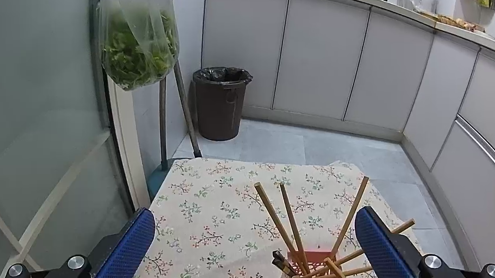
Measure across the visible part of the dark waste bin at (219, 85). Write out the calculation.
Actual size ≈ 35.9 cm
Edges: (222, 67), (225, 139)
Size in pixels = √((225 − 222)² + (139 − 67)²) = 72 px
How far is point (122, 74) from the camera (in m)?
0.246
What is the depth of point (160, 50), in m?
0.244
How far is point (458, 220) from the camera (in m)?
0.737
